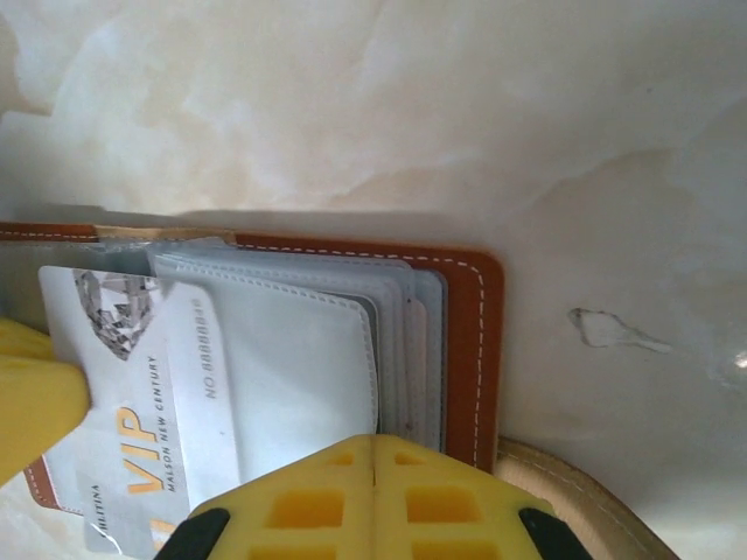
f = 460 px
**Question:** Is 8.3 centimeters more than the distance from the fingertips to the brown cover at (473,273)? (Y/N)
**Answer:** Y.

**Question:** Estimate how far from the lens the pale credit card at (154,442) is.
**Answer:** About 11.7 centimeters.

**Question:** Give the lateral move that would center the gripper on the pale credit card at (154,442).
**Answer:** Left: 5.7 centimeters.

